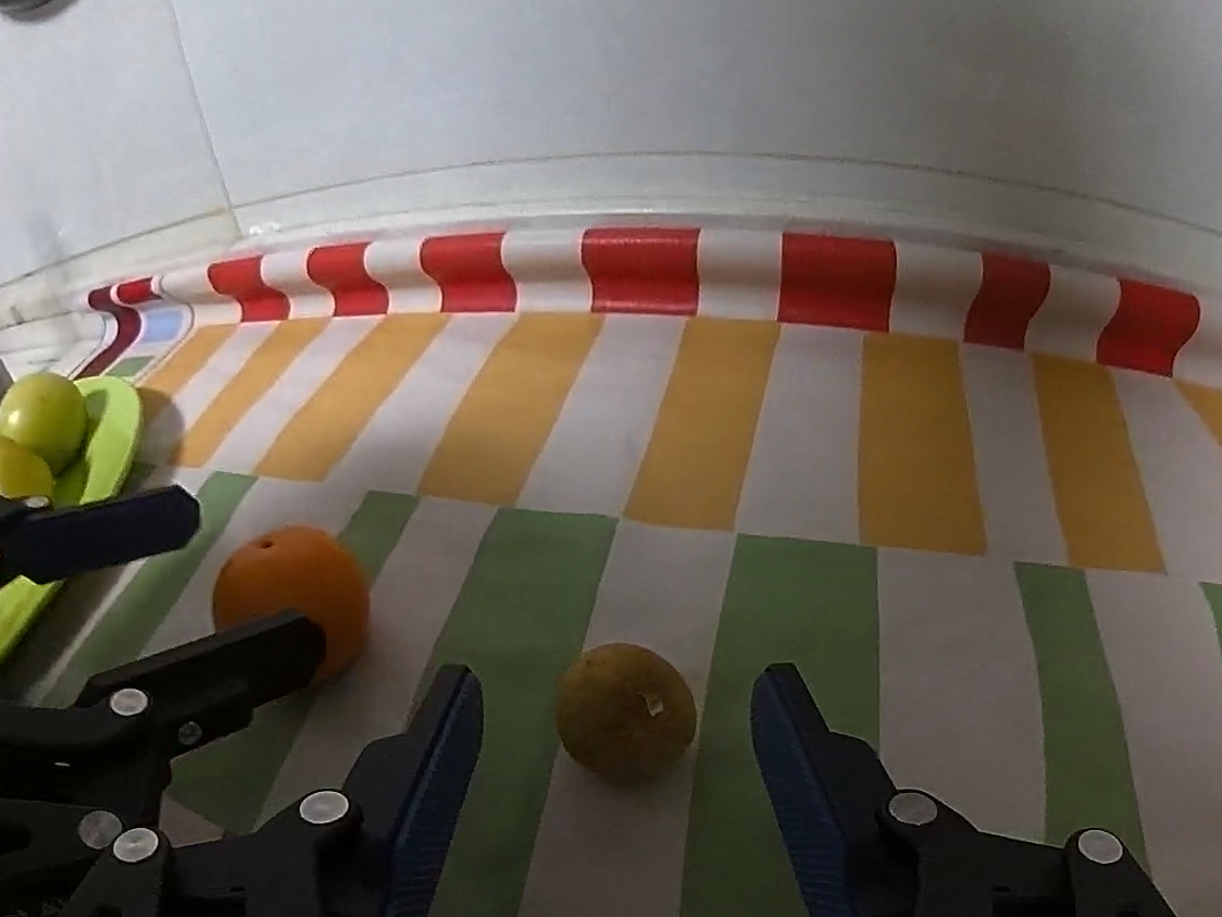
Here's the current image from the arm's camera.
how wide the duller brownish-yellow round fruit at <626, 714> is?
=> 2.9 centimetres.
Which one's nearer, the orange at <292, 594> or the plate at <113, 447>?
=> The orange.
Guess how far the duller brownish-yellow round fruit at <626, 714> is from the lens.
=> 12.2 centimetres.
